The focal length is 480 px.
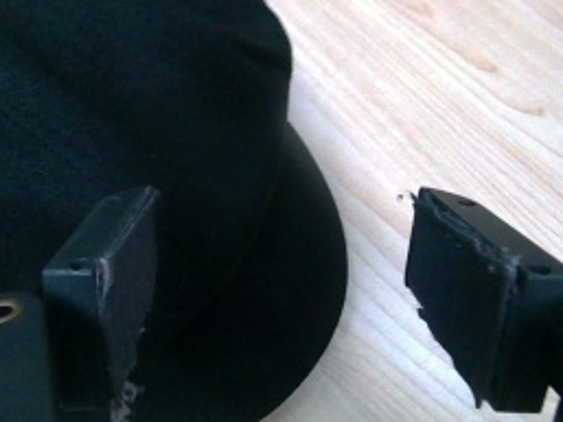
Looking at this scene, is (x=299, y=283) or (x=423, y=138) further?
(x=423, y=138)

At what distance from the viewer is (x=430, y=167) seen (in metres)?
0.25

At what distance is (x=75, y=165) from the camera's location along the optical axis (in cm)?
12.4

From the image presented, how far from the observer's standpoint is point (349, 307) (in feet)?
0.72

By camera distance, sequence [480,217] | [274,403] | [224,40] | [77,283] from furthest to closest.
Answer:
[274,403], [224,40], [480,217], [77,283]

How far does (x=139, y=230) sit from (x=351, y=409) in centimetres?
15.5

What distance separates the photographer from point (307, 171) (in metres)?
0.22

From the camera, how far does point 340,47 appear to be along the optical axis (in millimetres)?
259

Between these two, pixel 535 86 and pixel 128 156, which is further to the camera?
pixel 535 86

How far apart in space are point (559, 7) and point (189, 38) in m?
0.25

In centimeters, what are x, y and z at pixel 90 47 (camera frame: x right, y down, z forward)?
(-5.7, -4.9, 13.6)

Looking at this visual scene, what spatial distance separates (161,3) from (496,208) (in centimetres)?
18.8

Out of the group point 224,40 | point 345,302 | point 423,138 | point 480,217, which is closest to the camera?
point 480,217

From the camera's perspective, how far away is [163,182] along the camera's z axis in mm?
141

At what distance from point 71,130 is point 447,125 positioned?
19.4 centimetres

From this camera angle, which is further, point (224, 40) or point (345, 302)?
point (345, 302)

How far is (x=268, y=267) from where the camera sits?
0.615 feet

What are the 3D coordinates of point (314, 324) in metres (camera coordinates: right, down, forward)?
(0.013, 0.047, 0.200)

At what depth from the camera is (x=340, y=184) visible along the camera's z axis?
0.773 ft

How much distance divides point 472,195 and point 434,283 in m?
0.17

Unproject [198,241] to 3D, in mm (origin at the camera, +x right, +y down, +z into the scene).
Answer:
(-27, 10, 153)

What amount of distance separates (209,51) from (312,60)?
0.375 feet

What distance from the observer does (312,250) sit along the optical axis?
20.5cm
